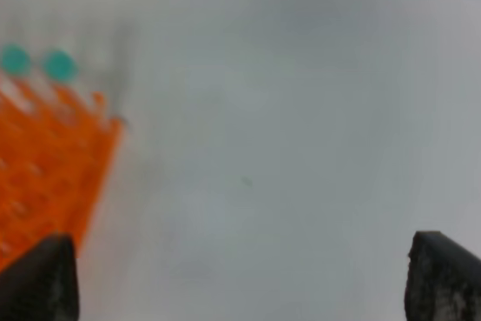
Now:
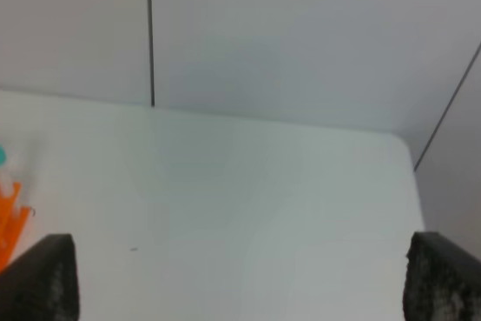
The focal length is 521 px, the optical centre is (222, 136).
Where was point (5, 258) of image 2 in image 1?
[95, 181]
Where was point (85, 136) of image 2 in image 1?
[183, 20]
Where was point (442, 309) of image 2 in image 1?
on the gripper
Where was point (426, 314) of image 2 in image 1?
on the gripper
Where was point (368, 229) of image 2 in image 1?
out of view
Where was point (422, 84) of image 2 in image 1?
out of view
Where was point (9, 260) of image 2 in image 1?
[100, 182]
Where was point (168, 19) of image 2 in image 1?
out of view
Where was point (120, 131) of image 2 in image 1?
[226, 13]
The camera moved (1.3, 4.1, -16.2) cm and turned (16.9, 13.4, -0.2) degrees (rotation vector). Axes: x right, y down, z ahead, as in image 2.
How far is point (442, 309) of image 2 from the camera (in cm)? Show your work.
Match in image 1: it moves with the camera, so can't triangulate
Depth by eye ≈ 10.3 cm
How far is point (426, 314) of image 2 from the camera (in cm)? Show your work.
Match in image 1: it moves with the camera, so can't triangulate
Depth by eye ≈ 10.9 cm
